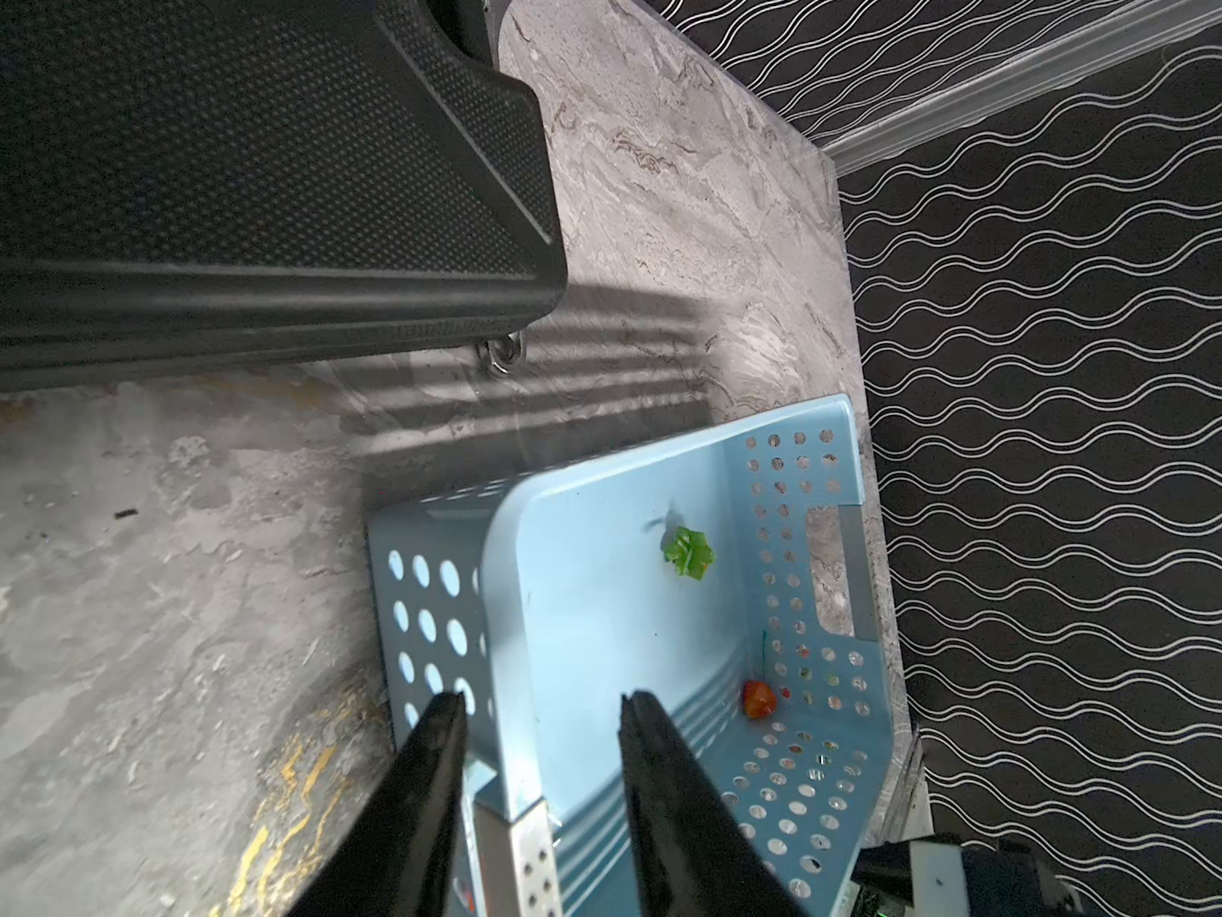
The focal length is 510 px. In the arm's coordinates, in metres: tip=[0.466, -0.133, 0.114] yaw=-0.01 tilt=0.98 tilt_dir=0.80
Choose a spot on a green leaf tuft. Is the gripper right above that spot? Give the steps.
Green leaf tuft: pixel (688, 553)
Where the gripper would land: (330, 652)
Offset right in the image: about 0.209 m
Offset up in the image: about 0.025 m
Image right, in the arm's axes = (cos(yaw), sin(yaw)) = (cos(-0.01), sin(-0.01)) = (1.000, -0.010)
Image up, in the arm's axes = (-sin(yaw), cos(yaw)) = (0.010, 1.000)
Move = offset right * image right + offset up * image up = 0.209 * (1.000, -0.010) + 0.025 * (0.010, 1.000) = (0.209, 0.023) m
New position = tip + move = (0.466, -0.133) + (0.209, 0.023) = (0.675, -0.110) m
Length of the move = sqrt(0.209^2 + 0.023^2) = 0.210 m
Lined up (within 0.02 m)? 0.210 >= 0.02, so no
